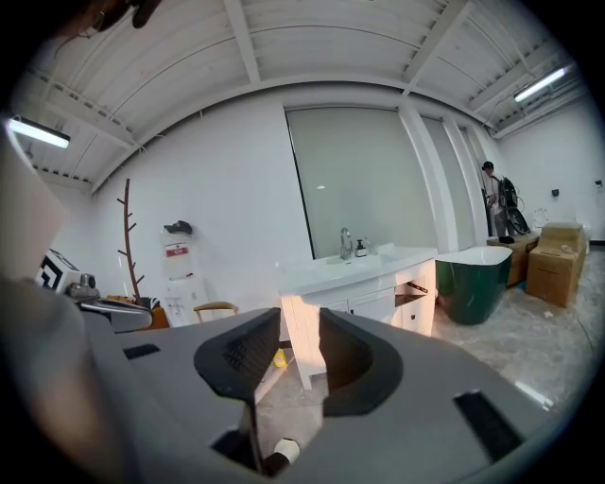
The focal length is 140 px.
**Question:** How far is the spot at pixel <429, 295> from me, looking through this camera? Roughly is fine.
**Answer:** around 746 millimetres

**Question:** Quick one: the spot at pixel <407, 235> or the spot at pixel <189, 222>, which is farther out from the camera?
**Answer:** the spot at pixel <407, 235>

**Question:** Estimate how far from the lens the spot at pixel <262, 279> is. Roughly is fine.
**Answer:** around 1170 millimetres

**Question:** From where this photo was taken, how far away is the spot at pixel <319, 267>? Roughly is fine.
**Answer:** around 1103 millimetres

**Question:** So how far away from us is the spot at pixel <348, 241> in this picture? Roughly is fine.
**Answer:** around 1184 millimetres

**Question:** Roughly how far is the spot at pixel <287, 164> from the spot at pixel <319, 267> in the actual scene? Roughly is fine.
**Answer:** around 968 millimetres

**Question:** what depth is the spot at pixel <287, 164> at
Roughly is fine.
**Answer:** around 1222 millimetres

